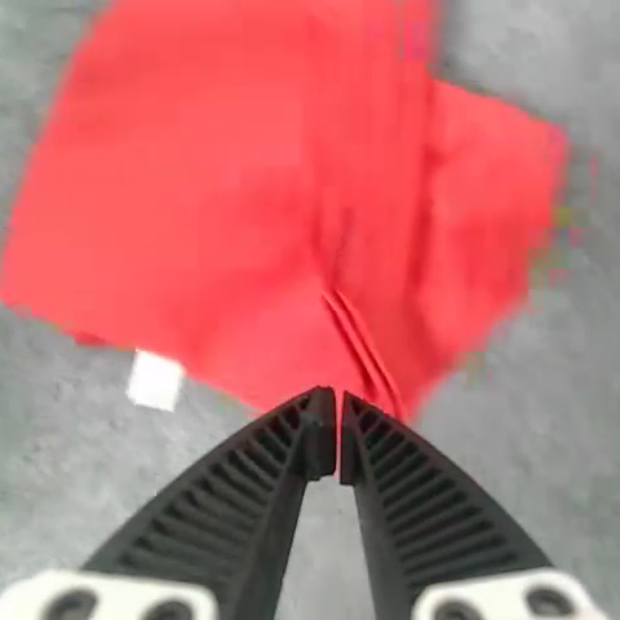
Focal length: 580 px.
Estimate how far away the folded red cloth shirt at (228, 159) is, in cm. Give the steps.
Actual size ≈ 18.6 cm
Edge pixels: (57, 94), (527, 275)
Size in the image = √((527 - 57)² + (275 - 94)²) = 504 px
Depth = focal length · actual size / size in the image = 580 · 18.6 / 504 = 21.4 cm
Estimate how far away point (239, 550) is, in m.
0.084
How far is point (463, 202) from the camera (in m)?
0.216
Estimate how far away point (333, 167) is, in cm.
21.3
